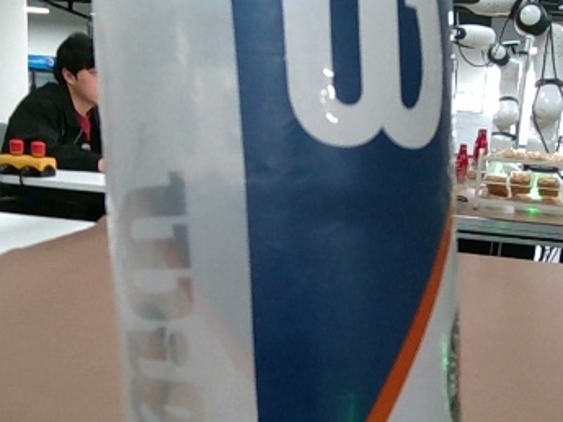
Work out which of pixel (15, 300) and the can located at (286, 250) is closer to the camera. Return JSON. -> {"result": "can located at (286, 250)"}
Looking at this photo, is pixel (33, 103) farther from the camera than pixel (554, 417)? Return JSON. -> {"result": true}
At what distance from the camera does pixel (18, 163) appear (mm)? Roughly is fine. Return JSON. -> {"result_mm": 1988}
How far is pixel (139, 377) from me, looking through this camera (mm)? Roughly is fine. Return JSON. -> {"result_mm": 117}
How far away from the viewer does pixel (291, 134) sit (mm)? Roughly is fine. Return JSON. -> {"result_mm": 105}
